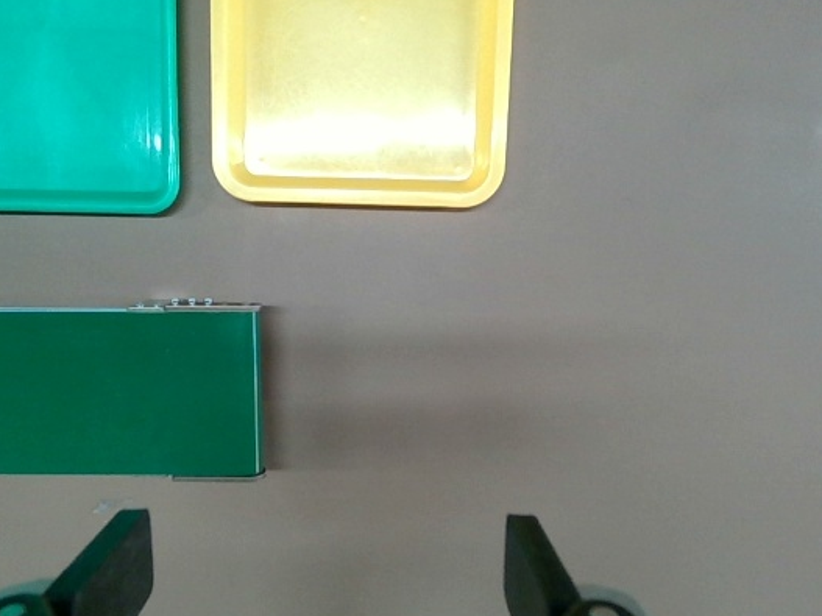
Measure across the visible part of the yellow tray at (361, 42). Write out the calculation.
True size ≈ 26.4 cm
Edge pixels: (212, 70), (509, 70)
Size in pixels = 509 - 212 = 297 px
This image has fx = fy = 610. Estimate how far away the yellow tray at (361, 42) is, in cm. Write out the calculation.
Depth = focal length × true size / size in pixels = 610 × 26.4 / 297 = 54.2 cm
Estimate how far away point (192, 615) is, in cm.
63.7
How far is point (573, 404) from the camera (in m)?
0.60
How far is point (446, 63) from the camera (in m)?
0.56
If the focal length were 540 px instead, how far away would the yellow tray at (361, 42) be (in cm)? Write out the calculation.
Depth = focal length × true size / size in pixels = 540 × 26.4 / 297 = 48.0 cm
